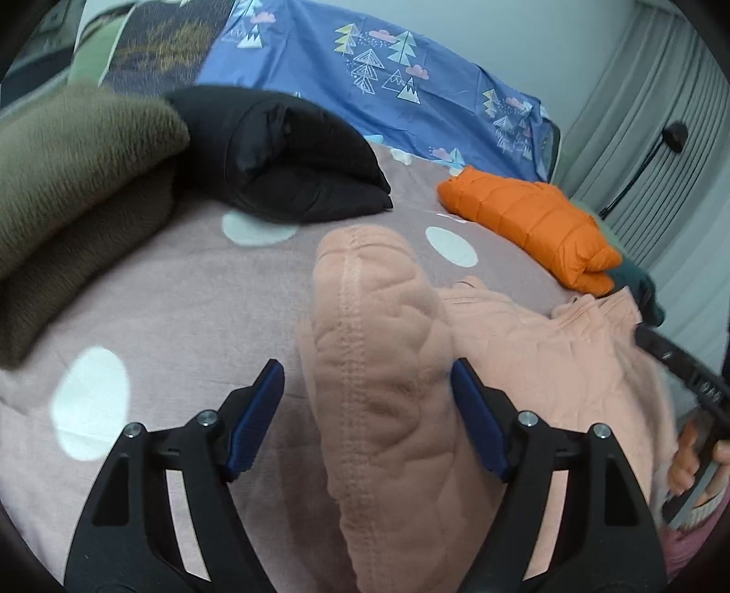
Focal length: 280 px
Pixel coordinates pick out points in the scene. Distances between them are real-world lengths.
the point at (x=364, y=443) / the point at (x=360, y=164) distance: 10.3 inches
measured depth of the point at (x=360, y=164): 10.6 inches
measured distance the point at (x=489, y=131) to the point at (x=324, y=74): 25.9 inches
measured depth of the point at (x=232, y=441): 2.6 inches
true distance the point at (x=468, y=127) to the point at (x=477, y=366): 41.5 inches
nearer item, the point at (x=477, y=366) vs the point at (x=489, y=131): the point at (x=477, y=366)
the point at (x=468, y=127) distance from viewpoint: 34.9 inches
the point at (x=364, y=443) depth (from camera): 3.1 inches
